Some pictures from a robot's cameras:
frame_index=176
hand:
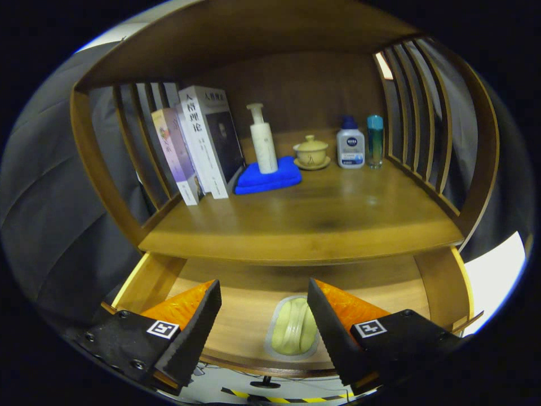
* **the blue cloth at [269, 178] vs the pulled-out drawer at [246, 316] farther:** the blue cloth
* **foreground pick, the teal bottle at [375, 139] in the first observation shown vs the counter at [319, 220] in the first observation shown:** the counter
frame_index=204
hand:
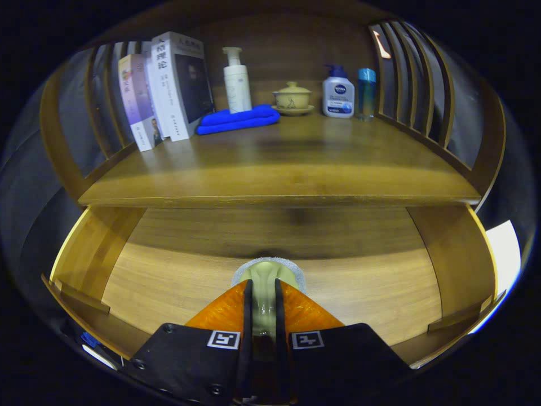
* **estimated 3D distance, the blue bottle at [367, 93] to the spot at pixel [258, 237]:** 14.5 inches
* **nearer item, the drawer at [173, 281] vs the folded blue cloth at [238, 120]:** the drawer
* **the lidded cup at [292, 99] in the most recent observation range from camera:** 11.5 inches
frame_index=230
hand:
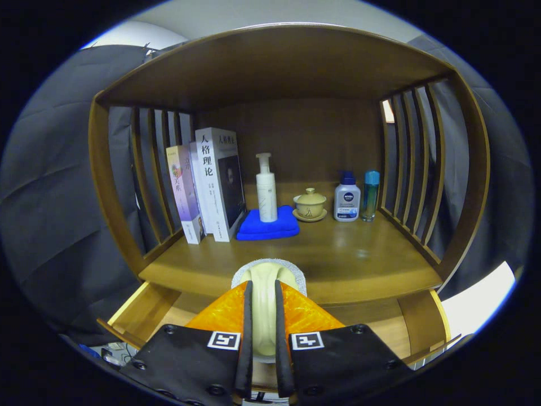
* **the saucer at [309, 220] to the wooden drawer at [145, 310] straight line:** 17.0 inches
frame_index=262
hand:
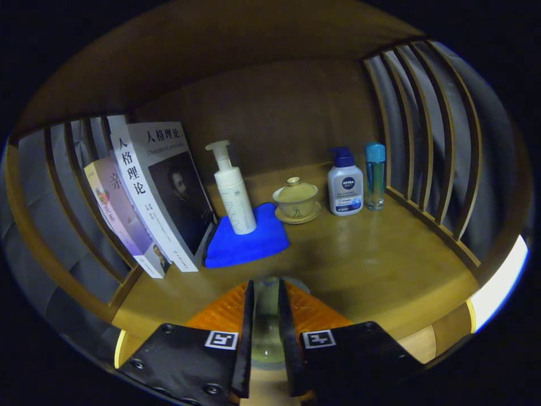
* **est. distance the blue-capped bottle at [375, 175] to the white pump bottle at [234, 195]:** 9.6 inches
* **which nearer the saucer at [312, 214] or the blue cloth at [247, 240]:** the blue cloth
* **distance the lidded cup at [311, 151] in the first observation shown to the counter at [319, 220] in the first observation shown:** 7.8 inches
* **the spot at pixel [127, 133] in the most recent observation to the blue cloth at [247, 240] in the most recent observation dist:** 9.9 inches
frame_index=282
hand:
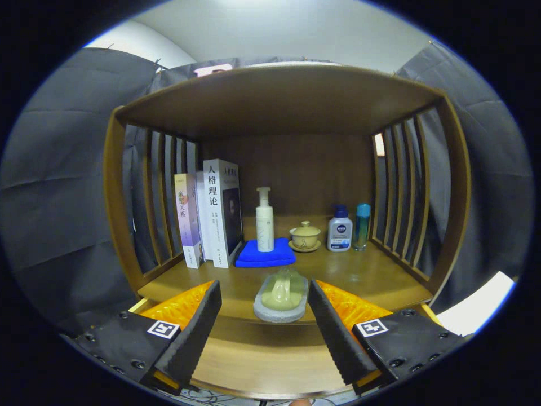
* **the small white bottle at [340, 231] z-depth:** 17.4 inches
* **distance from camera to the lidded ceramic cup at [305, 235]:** 17.5 inches
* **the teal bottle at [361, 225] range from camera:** 17.1 inches
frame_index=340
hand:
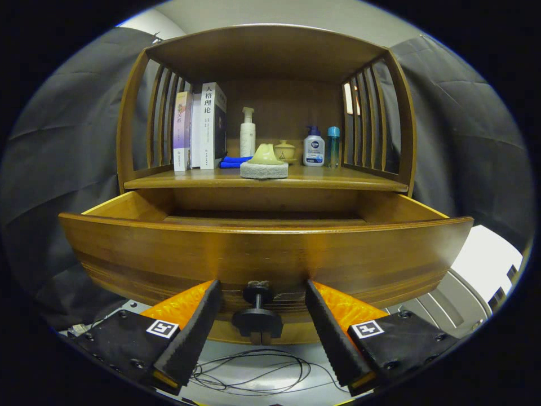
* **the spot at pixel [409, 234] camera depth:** 5.2 inches
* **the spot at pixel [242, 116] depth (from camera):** 21.9 inches
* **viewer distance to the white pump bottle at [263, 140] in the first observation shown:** 14.7 inches
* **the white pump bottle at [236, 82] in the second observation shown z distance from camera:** 10.3 inches
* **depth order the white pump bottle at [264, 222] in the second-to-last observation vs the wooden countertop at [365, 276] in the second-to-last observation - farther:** the white pump bottle
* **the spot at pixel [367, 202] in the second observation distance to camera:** 4.8 inches
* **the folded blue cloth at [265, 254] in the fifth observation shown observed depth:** 15.8 inches
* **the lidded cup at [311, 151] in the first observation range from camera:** 14.9 inches
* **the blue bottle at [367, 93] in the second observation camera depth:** 10.5 inches
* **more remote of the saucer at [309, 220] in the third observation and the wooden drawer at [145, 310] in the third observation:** the saucer
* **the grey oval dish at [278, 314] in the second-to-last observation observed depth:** 7.8 inches
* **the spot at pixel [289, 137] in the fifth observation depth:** 20.4 inches
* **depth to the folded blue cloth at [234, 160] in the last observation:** 17.3 inches
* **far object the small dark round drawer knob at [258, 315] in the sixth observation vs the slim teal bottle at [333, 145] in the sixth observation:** the slim teal bottle
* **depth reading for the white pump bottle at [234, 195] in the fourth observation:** 11.4 inches
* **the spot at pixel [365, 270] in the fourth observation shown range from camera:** 7.9 inches
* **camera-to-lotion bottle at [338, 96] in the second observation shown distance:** 11.0 inches
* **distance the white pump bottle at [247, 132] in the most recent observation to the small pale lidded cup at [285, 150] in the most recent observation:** 4.8 inches
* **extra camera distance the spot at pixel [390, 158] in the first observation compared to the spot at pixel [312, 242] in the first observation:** 7.2 inches
